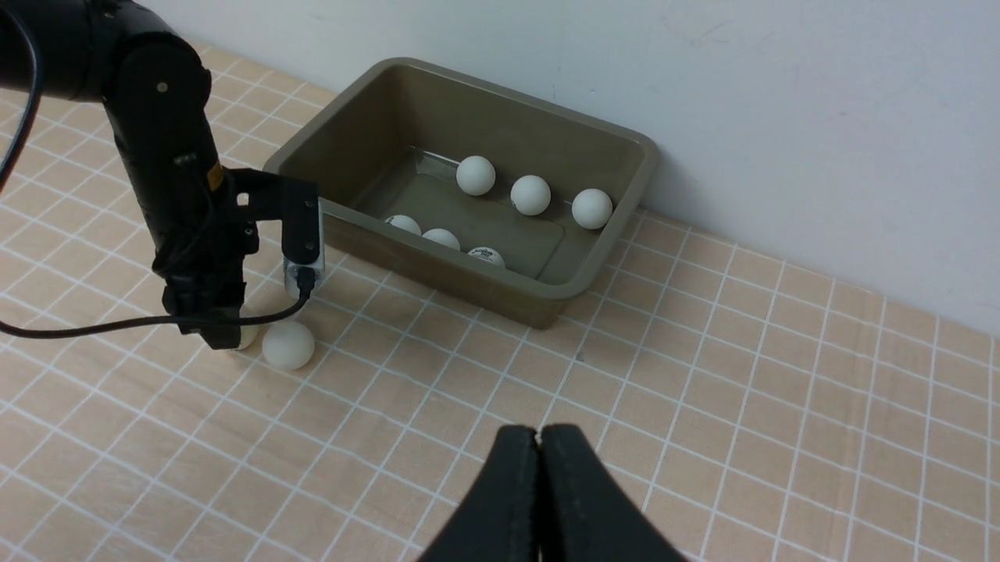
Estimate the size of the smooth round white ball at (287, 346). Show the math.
Physical size ≈ 4.0 cm
Edges: (262, 346), (314, 346)
Size in pixels = 314 − 262 = 52 px
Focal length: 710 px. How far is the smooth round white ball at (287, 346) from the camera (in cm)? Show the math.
Depth = focal length × physical size / size in pixels = 710 × 4.0 / 52 = 54.6 cm
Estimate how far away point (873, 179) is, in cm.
60.4
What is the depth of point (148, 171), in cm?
41.8
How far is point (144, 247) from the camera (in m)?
0.675
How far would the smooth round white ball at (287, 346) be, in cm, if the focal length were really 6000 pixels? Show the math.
Depth = focal length × physical size / size in pixels = 6000 × 4.0 / 52 = 461.5 cm
